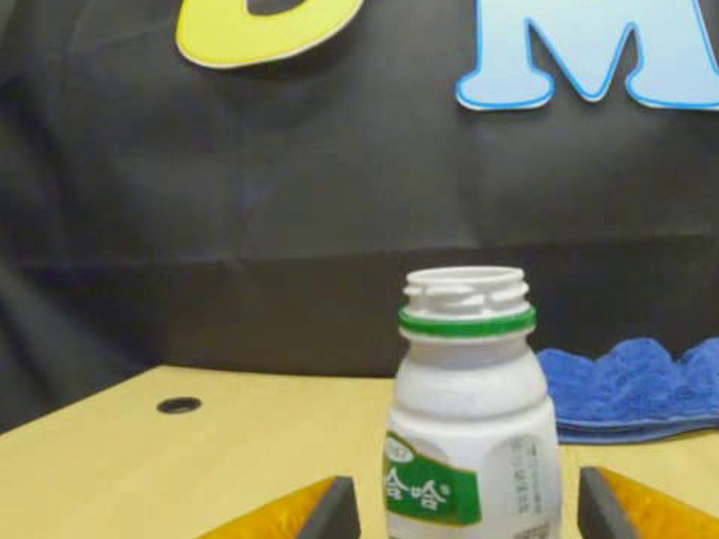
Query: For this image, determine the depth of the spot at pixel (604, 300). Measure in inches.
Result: About 21.7 in.
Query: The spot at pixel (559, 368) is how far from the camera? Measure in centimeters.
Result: It's 46.9 cm away.
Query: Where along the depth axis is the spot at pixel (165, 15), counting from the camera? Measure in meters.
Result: The camera is 0.697 m from the spot at pixel (165, 15).
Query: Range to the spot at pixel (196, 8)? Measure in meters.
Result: I'd say 0.677 m.
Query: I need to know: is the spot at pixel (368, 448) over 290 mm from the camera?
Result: Yep
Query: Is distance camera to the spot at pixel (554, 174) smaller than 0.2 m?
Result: Nope
